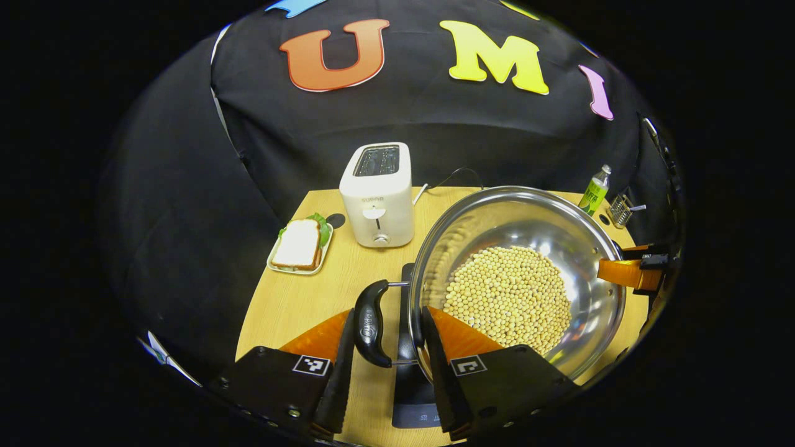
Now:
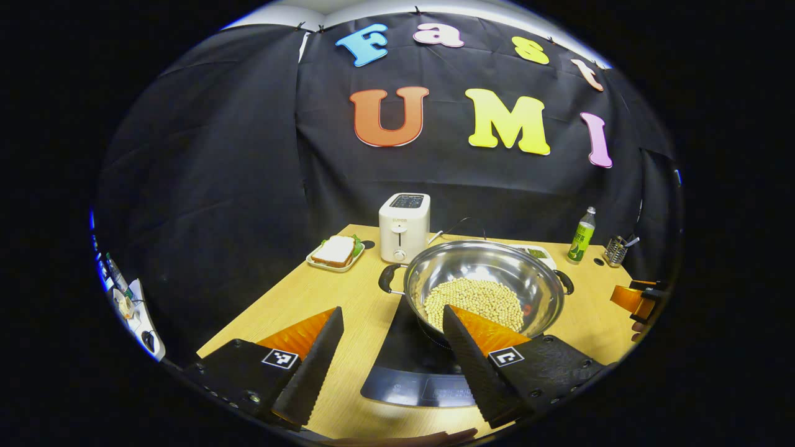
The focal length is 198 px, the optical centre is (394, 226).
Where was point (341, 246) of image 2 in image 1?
[303, 238]
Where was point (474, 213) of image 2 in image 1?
[463, 160]
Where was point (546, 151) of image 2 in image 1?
[545, 91]
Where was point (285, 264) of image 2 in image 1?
[253, 255]
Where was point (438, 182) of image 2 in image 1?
[413, 122]
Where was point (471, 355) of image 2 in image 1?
on the gripper
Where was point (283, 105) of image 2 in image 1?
[202, 80]
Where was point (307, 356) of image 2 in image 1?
on the gripper
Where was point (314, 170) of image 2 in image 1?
[251, 139]
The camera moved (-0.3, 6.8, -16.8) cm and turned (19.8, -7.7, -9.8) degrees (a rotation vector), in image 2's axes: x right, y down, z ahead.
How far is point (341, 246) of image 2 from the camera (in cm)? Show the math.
In image 1: (303, 238)
Lens distortion: too large to triangulate
Depth: about 54.0 cm
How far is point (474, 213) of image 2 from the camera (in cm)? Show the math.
In image 1: (463, 160)
Lens distortion: too large to triangulate
Depth: about 74.5 cm
